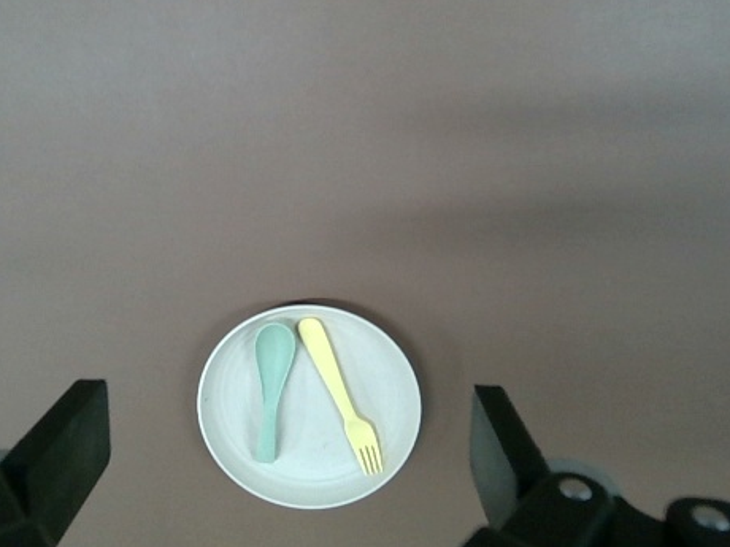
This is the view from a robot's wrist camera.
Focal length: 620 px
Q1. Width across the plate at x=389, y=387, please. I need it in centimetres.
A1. 20.3 cm

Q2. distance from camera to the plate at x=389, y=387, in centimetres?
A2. 56.2 cm

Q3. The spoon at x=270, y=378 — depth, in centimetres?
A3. 55.3 cm

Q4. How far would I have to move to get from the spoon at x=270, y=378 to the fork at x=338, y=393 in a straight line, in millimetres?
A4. 64 mm

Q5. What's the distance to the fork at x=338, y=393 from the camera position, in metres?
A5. 0.558 m

